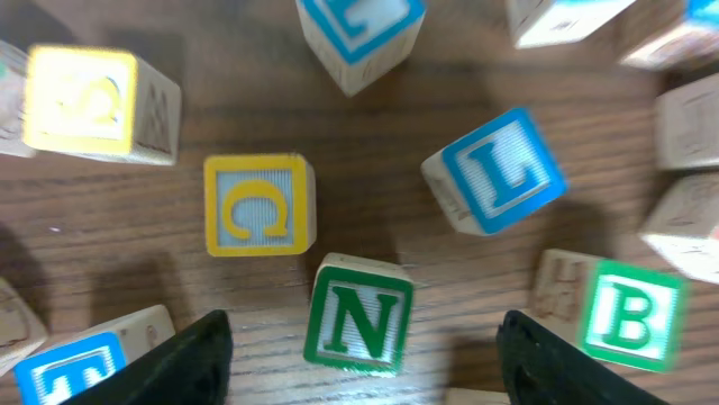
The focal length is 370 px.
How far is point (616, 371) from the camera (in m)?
0.141
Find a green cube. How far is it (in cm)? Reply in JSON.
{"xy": [363, 296], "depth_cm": 10.7}
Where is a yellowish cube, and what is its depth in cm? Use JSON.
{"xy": [103, 100], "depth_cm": 10.5}
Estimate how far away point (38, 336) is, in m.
0.129
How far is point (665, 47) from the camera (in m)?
0.129
